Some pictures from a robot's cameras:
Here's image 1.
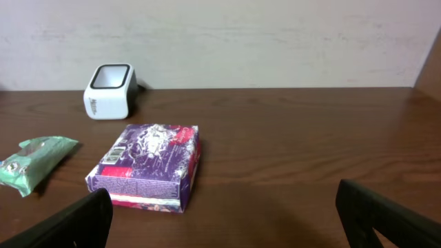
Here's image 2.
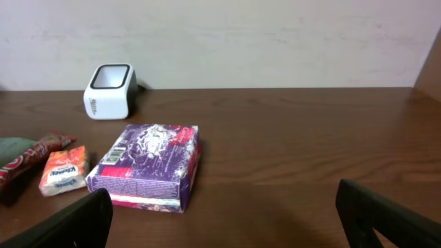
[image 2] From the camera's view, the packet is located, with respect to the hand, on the left.
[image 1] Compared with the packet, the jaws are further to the right in the image.
